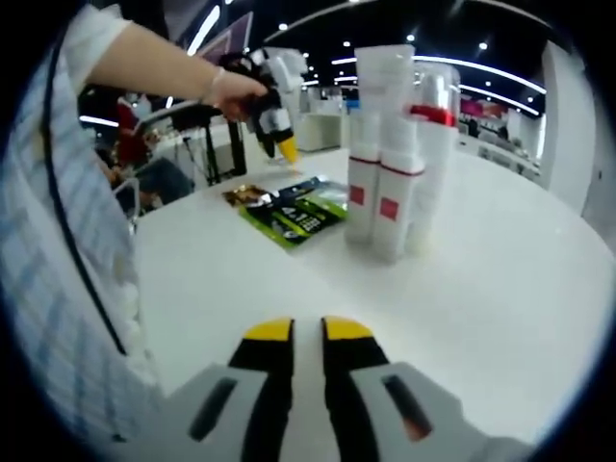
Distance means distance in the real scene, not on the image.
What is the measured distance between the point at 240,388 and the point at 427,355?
0.113 meters

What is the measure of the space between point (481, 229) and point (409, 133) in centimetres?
20.2

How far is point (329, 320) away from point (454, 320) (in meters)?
0.099

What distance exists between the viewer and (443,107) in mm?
103

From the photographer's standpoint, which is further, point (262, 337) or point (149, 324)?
point (149, 324)

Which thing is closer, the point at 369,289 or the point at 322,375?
the point at 322,375

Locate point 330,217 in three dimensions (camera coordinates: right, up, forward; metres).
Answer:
(0.025, 0.014, 0.229)

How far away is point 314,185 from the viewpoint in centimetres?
30.7

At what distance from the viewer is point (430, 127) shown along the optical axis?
111 mm

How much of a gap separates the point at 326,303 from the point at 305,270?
0.123ft

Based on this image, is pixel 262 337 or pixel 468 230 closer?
pixel 262 337

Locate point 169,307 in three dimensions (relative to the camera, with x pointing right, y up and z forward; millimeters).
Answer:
(-118, -66, 132)

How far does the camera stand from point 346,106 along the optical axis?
2.556 meters

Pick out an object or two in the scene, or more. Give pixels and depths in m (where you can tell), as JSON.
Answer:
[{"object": "flat sachets", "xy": [289, 214], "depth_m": 0.237}, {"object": "clear cap", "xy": [442, 89]}]

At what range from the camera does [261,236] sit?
211mm

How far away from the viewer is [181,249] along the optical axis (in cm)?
19.6

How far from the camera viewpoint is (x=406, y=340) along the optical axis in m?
0.107

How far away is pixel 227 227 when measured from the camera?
0.751 ft
